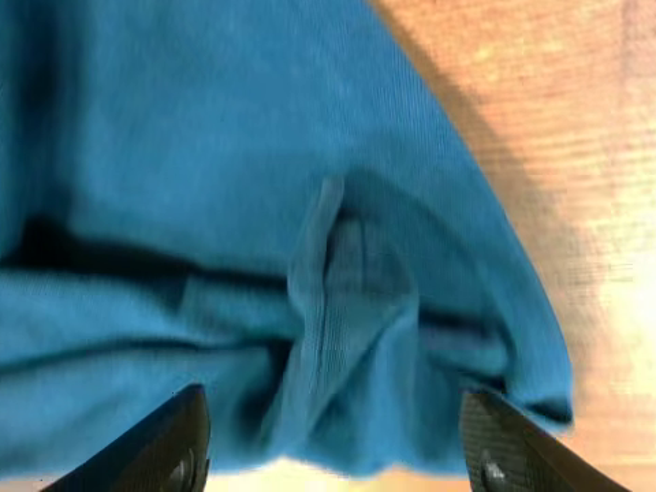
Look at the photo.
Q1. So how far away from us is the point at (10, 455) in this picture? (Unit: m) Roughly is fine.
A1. Approximately 0.24 m

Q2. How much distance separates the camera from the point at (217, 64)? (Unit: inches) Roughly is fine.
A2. Approximately 6 in

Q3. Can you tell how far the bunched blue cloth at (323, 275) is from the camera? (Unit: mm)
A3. Approximately 166 mm

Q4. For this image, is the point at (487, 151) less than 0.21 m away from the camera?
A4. Yes

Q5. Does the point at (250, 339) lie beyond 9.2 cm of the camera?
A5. Yes

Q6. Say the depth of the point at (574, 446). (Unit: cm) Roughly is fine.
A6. Approximately 20 cm

